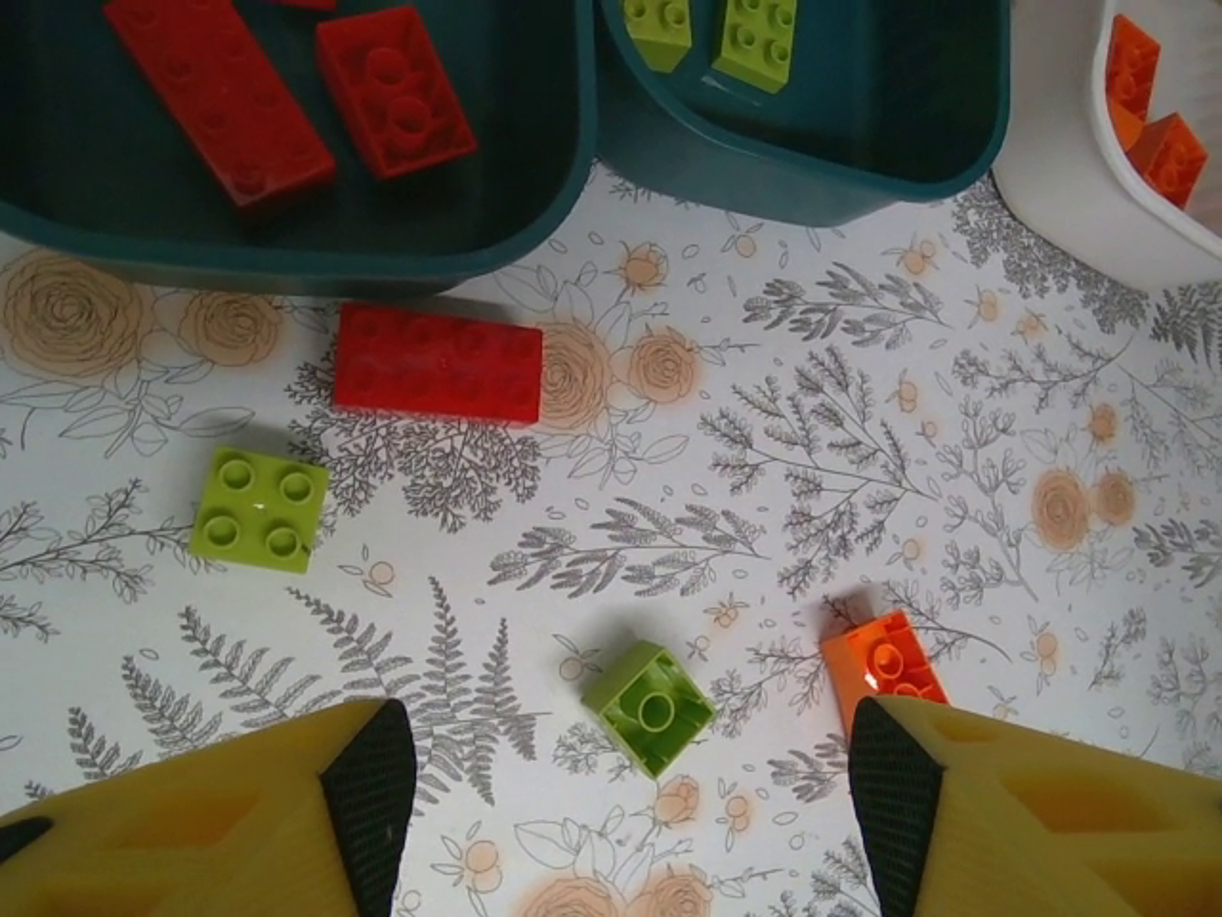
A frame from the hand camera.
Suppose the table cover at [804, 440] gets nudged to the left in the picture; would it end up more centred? yes
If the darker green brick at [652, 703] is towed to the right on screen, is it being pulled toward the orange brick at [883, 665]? yes
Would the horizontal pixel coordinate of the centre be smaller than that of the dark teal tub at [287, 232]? no
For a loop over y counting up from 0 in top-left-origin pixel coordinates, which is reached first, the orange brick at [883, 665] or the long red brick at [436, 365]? the long red brick
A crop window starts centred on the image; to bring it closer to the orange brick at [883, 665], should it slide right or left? right
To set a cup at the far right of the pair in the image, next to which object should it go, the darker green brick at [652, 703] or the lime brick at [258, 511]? the darker green brick
